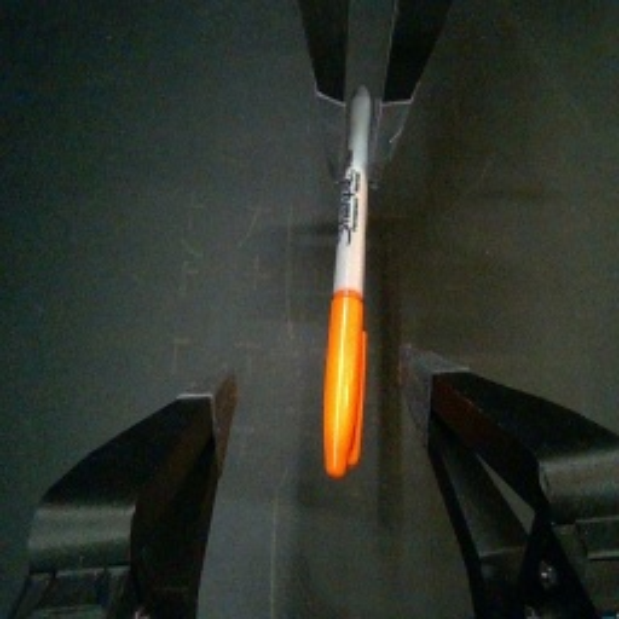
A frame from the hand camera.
Where along the depth axis is pixel (467,209), counting from the camera? -> 22.9 cm
farther from camera: pixel (95,71) or pixel (78,342)? -> pixel (95,71)
Depth to pixel (240,564), please. -> 20.4 cm
Which sits closer to the camera, pixel (163,252) or pixel (267,576), in this frame? -> pixel (267,576)
